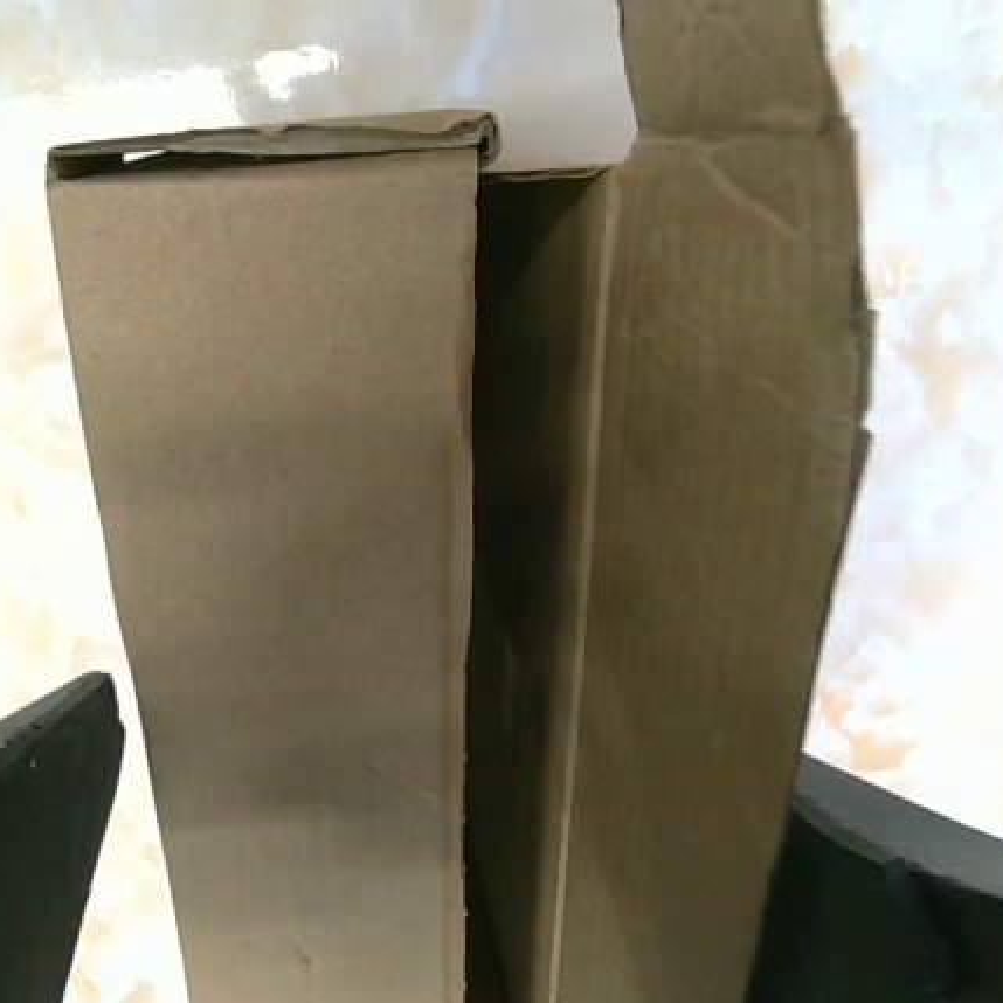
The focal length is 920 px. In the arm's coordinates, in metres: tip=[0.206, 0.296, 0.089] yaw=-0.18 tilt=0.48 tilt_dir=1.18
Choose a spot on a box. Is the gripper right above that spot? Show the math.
Box: at (293, 298)
Going straight down, the gripper lands at: (376, 693)
Error right in the picture ≈ -0.012 m
Error up in the picture ≈ 0.064 m
Picture right, in the arm's axes = (cos(yaw), sin(yaw)) = (cos(-0.18), sin(-0.18)) = (0.984, -0.179)
Picture up, in the arm's axes = (-sin(yaw), cos(yaw)) = (0.179, 0.984)
Move = error right · picture right + error up · picture up = -0.012 · (0.984, -0.179) + 0.064 · (0.179, 0.984) = (0.000, 0.065) m
Target = tip + move = (0.206, 0.296) + (0.000, 0.065) = (0.206, 0.361) m
Distance to move = √(0.000² + 0.065²) = 0.065 m
Lined up (within 0.02 m)? 0.065 ≥ 0.02, so no
